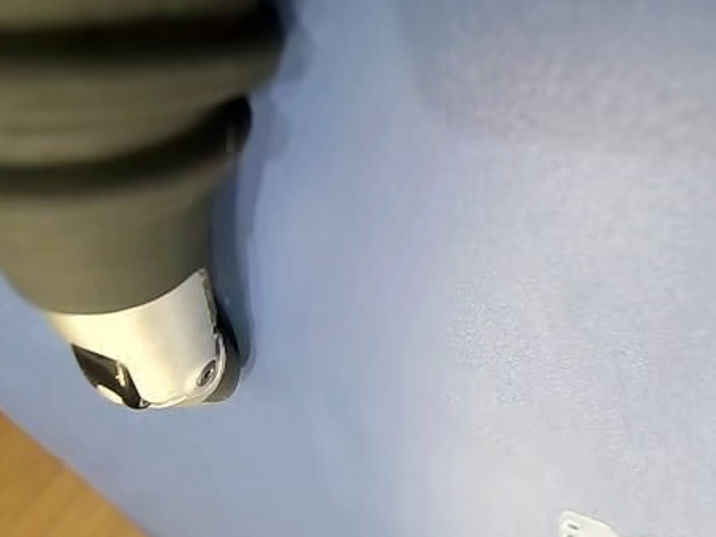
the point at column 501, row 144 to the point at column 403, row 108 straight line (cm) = 1.4
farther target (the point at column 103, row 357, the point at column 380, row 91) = point at column 103, row 357
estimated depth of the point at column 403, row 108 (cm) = 7.1
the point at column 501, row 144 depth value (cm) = 6.8
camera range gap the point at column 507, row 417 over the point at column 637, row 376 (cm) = 2.0
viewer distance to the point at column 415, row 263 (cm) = 8.7
